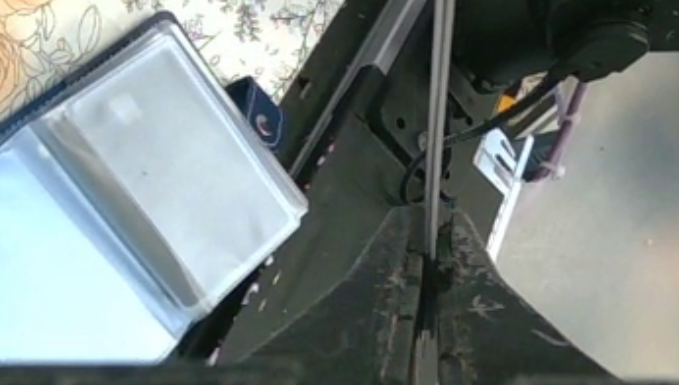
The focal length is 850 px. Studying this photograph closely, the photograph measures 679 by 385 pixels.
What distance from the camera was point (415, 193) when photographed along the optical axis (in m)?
0.441

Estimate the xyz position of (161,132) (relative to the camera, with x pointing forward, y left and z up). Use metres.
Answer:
(0.326, 0.066, 0.023)

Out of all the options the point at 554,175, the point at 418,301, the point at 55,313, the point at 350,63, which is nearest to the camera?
the point at 418,301

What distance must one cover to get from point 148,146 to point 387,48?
16.7cm

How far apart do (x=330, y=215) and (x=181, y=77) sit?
0.106 meters

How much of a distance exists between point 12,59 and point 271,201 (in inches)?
4.28

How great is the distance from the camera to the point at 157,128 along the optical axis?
32.6 centimetres

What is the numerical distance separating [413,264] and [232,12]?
0.289 meters

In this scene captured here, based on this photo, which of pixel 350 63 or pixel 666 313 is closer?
pixel 350 63

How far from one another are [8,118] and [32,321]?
2.76 inches

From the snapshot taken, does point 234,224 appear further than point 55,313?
Yes

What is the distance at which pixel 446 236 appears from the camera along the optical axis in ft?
0.422

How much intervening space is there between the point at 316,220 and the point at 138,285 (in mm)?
98

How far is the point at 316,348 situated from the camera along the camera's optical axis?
8.7 cm

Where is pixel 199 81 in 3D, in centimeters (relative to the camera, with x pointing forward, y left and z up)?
(33.4, 5.4, 4.3)

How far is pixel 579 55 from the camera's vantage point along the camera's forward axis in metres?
0.401

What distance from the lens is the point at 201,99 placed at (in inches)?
13.12

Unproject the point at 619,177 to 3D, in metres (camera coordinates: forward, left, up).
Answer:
(0.592, -0.202, 0.010)

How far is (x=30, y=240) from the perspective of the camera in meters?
0.300

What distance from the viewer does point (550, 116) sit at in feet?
1.757

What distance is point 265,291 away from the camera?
14.64 inches

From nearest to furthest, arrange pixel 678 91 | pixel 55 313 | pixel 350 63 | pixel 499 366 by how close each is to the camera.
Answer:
pixel 499 366
pixel 55 313
pixel 350 63
pixel 678 91

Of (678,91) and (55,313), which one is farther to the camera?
(678,91)
